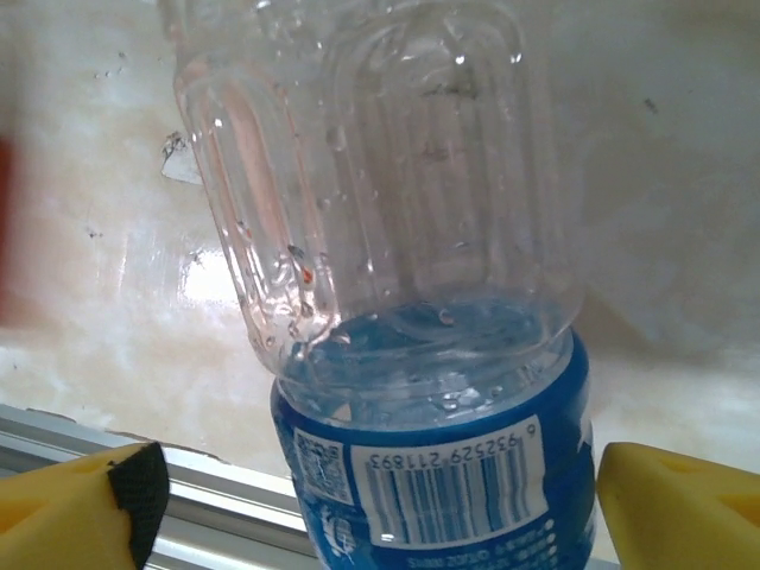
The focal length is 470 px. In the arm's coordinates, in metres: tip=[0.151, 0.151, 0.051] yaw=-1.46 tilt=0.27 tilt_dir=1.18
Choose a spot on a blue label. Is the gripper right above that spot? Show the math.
Blue label: at (489, 493)
Where the gripper would land: (383, 466)
Offset right in the picture ≈ 0.020 m
Offset up in the picture ≈ 0.008 m, after correcting for the viewing angle (in raw pixels, the point is below the landing spot)
Picture right, in the arm's axes = (cos(yaw), sin(yaw)) = (cos(-1.46), sin(-1.46)) = (0.111, -0.994)
Picture up, in the arm's axes = (-sin(yaw), cos(yaw)) = (0.994, 0.111)
Move = offset right × picture right + offset up × picture up = 0.020 × (0.111, -0.994) + 0.008 × (0.994, 0.111) = (0.010, -0.019) m
Goal = tip + move = (0.151, 0.151) + (0.010, -0.019) = (0.161, 0.132) m
Length of the move = √(0.010² + (-0.019)²) = 0.021 m
Lined up (within 0.02 m)? 0.021 ≥ 0.02, so no
